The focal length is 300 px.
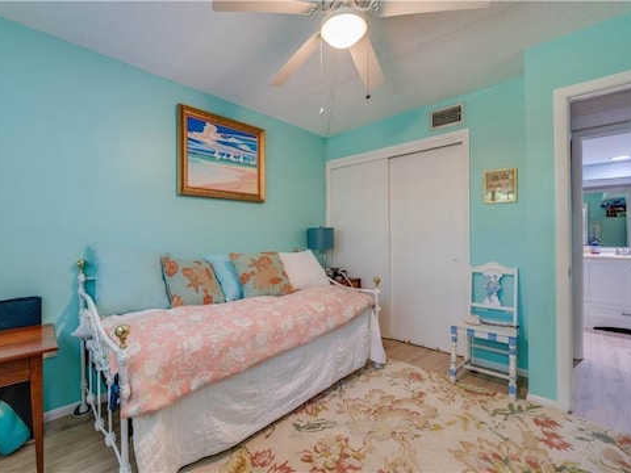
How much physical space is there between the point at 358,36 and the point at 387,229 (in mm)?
2290

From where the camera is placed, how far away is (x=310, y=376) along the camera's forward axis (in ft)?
7.05

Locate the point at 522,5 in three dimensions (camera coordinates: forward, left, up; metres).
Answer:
(1.88, -1.19, 1.35)

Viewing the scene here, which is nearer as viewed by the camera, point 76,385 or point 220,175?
point 76,385

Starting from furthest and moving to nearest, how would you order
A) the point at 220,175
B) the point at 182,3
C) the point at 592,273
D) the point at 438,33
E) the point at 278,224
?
the point at 592,273 > the point at 278,224 > the point at 220,175 > the point at 438,33 > the point at 182,3

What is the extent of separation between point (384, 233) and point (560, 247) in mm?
1636

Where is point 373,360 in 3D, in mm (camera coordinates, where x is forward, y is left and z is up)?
(2787, -509, -1130)

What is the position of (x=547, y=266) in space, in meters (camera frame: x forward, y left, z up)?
(2.24, -1.58, -0.20)

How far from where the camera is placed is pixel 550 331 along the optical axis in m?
2.23

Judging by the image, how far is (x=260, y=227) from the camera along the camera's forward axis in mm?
3199

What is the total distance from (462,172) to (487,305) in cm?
126

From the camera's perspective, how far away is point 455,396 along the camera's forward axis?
7.63 feet

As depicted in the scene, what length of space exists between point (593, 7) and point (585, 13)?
50mm

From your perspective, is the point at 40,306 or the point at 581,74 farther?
the point at 581,74

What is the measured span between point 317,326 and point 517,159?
223cm

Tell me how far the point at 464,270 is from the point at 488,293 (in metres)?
0.28

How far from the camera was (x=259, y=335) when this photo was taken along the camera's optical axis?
1.75 metres

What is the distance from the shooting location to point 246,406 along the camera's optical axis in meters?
1.72

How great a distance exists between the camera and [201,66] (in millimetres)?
2252

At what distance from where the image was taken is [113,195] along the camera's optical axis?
2.11 metres

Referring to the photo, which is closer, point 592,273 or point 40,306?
point 40,306

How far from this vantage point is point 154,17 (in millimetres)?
1740

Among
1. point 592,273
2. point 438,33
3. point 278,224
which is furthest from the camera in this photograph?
point 592,273
